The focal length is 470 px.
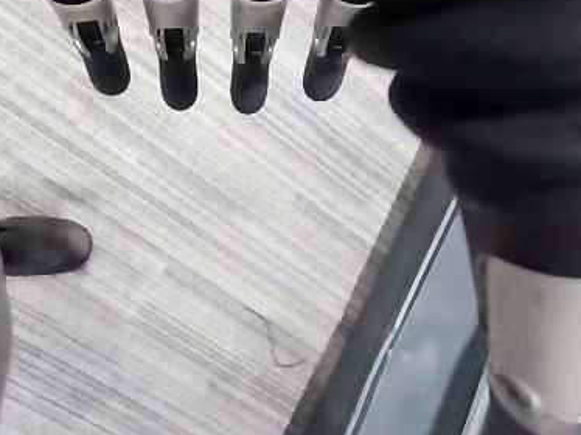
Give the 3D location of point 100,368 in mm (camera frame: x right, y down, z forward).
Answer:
(-228, 182, 546)

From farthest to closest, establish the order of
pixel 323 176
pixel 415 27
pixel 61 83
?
pixel 323 176
pixel 61 83
pixel 415 27

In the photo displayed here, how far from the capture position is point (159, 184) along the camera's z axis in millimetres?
597

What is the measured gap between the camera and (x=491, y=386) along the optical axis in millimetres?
95

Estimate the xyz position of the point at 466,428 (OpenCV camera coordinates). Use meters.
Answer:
(0.213, 0.257, 0.615)

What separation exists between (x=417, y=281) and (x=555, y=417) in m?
0.55

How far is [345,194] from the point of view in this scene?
720mm

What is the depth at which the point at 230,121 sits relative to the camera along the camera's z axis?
648 millimetres

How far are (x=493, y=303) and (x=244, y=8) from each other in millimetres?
106

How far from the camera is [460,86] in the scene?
6.5 cm

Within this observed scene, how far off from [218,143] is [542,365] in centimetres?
58.4

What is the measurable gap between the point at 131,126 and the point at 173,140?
0.06 m

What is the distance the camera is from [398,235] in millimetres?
745

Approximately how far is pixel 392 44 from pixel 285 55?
0.66m

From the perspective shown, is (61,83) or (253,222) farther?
(253,222)

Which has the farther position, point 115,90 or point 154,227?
point 154,227

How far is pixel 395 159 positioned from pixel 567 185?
2.349ft

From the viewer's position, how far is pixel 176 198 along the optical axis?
0.60 meters

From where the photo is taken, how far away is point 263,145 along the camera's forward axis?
2.191ft

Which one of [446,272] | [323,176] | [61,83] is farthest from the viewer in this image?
[323,176]

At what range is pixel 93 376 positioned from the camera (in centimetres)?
54.2

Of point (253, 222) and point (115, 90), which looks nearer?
point (115, 90)

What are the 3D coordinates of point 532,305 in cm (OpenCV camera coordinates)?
(3.7, 1.4, 8.0)
